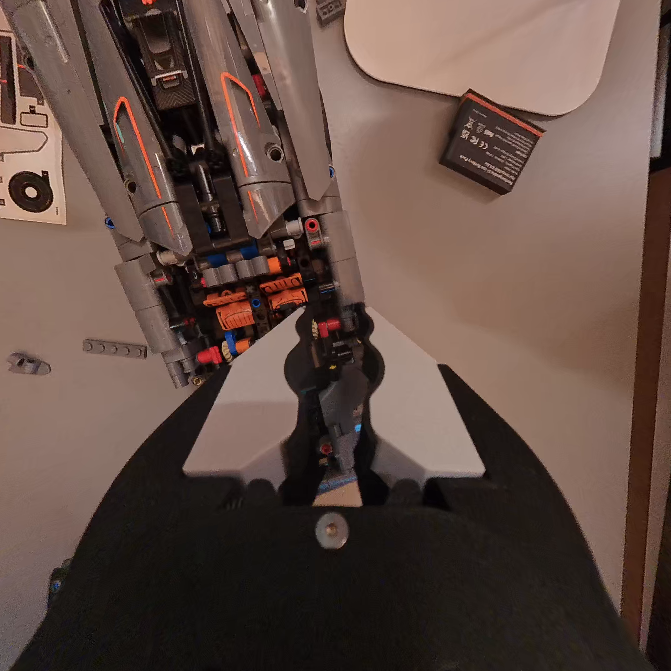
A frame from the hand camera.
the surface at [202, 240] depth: 4.9 inches
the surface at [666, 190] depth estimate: 7.9 inches
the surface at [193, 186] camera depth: 4.6 inches
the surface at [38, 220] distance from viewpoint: 7.2 inches
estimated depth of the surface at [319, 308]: 6.4 inches
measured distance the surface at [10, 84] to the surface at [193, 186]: 6.7 inches
